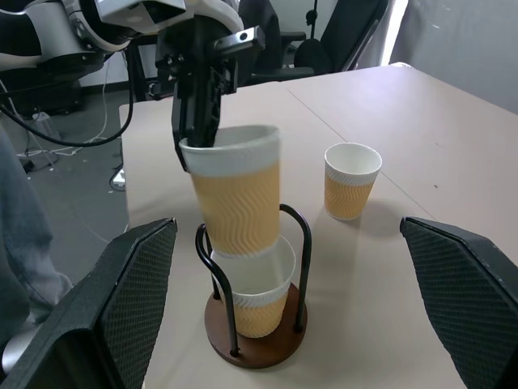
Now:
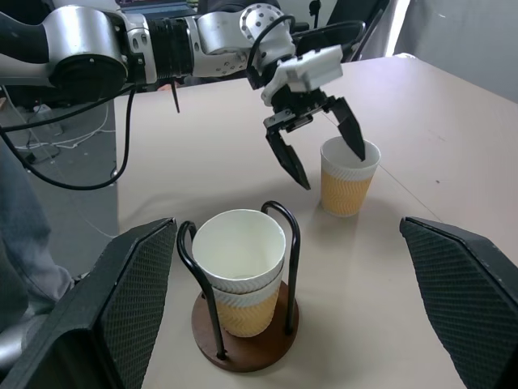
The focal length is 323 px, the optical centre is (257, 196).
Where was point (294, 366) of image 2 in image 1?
[304, 363]
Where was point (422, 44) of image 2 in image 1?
[417, 53]
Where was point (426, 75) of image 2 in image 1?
[421, 84]
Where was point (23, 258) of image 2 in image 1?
[24, 264]
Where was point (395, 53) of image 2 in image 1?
[391, 62]
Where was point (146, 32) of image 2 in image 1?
moved
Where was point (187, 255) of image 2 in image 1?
[206, 255]
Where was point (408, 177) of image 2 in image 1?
[407, 182]
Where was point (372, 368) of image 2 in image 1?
[379, 364]
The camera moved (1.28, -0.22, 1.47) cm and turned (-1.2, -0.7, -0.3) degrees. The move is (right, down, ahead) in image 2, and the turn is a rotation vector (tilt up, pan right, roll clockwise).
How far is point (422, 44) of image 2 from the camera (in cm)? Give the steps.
Same point in image 1: (417, 53)
Lens distortion: small
With the camera's turn undone = (417, 53) rotated by (1.2, 0.7, 0.3) degrees = (424, 45)
Parallax in x = 424 - 422 = 2 px, too small to triangulate
Depth ≈ 105.7 cm
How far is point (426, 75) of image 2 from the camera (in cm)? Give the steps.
Same point in image 1: (421, 84)
Lens distortion: small
With the camera's turn undone = (421, 84) rotated by (1.2, 0.7, 0.3) degrees = (428, 77)
Parallax in x = 428 - 426 = 2 px, too small to triangulate
Depth ≈ 77.0 cm
